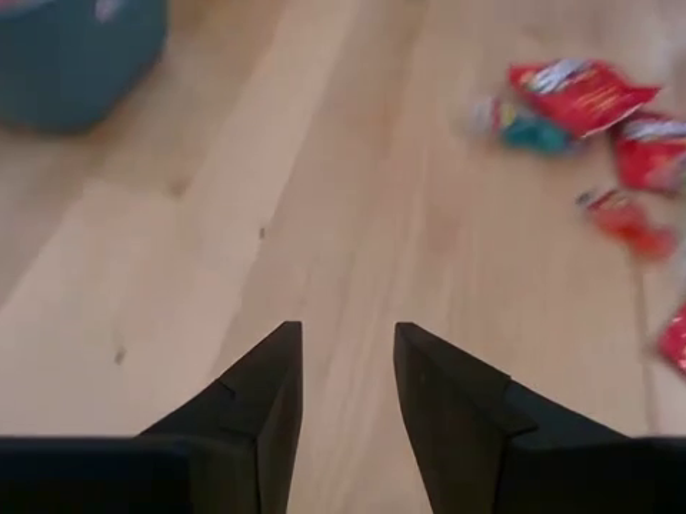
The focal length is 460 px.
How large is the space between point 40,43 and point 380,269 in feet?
0.59

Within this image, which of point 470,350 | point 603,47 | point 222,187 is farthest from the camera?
point 603,47

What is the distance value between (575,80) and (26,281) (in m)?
0.32

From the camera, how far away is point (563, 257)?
250mm

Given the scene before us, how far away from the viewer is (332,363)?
20.0cm

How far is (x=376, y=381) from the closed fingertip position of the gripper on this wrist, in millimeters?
96

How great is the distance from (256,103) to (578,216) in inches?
7.71

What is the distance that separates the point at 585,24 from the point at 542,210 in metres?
0.21

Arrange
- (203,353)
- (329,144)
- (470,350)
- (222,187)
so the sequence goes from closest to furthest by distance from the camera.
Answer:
(203,353) → (470,350) → (222,187) → (329,144)

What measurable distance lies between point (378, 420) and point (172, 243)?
12.4cm

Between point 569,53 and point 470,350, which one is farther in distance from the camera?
point 569,53

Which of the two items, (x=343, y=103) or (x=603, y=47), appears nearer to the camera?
(x=343, y=103)

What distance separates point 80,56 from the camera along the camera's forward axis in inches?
8.08

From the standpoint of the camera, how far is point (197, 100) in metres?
0.27

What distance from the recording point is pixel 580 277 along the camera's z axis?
245 millimetres

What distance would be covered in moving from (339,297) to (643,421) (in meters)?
0.14

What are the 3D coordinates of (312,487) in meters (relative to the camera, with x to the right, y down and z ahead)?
(-0.012, 0.088, 0.174)

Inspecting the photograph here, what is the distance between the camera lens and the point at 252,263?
8.59 inches

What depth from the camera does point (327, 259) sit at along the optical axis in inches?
8.91

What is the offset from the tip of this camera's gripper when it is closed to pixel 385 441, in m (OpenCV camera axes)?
(0.013, 0.054, 0.077)

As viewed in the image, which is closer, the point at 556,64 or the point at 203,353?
the point at 203,353

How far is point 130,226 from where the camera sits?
0.22 metres

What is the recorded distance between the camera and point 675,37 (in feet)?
1.26

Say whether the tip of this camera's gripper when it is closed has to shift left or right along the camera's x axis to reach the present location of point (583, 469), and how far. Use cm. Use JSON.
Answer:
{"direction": "right", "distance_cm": 2.0}

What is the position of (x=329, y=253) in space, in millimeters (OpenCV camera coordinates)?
(-7, -2, 228)

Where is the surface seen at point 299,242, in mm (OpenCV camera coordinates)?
(-22, -7, 229)

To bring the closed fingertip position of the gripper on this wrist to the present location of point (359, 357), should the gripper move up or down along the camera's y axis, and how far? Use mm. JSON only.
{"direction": "down", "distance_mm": 24}
